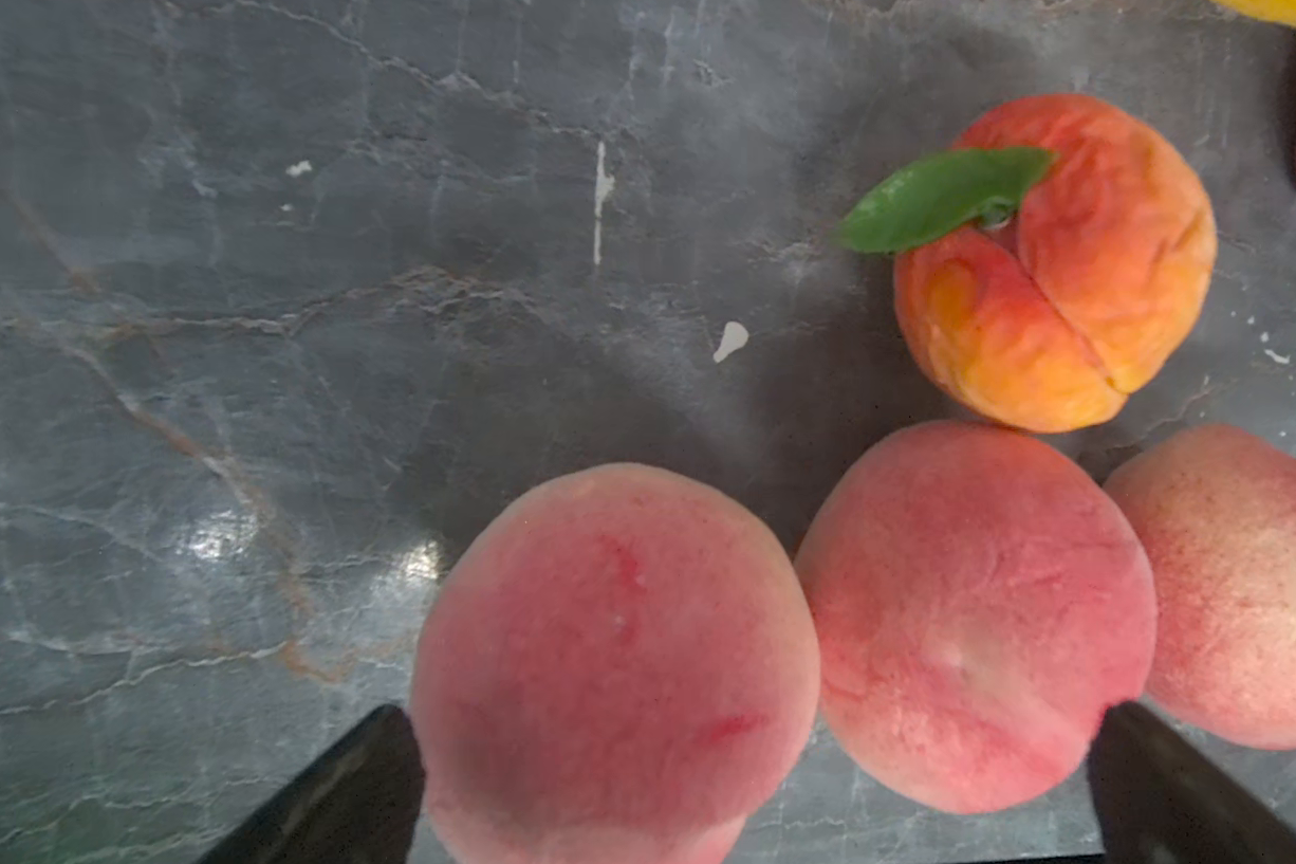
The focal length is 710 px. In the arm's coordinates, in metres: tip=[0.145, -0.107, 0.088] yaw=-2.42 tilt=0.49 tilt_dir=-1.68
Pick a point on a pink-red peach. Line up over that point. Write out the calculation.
Pink-red peach: at (621, 661)
Going straight down, the gripper lands at: (717, 671)
Gap right in the image ≈ -0.014 m
Gap up in the image ≈ 0.004 m
Image right, in the arm's axes = (cos(yaw), sin(yaw)) = (cos(-2.42), sin(-2.42)) = (-0.751, -0.661)
Image up, in the arm's axes = (-sin(yaw), cos(yaw)) = (0.661, -0.751)
Move = gap right · image right + gap up · image up = -0.014 · (-0.751, -0.661) + 0.004 · (0.661, -0.751) = (0.013, 0.006) m
Target = tip + move = (0.145, -0.107) + (0.013, 0.006) = (0.158, -0.101) m
Length of the move = √(0.013² + 0.006²) = 0.014 m
Lined up already (within 0.02 m)? 0.014 < 0.02, so yes
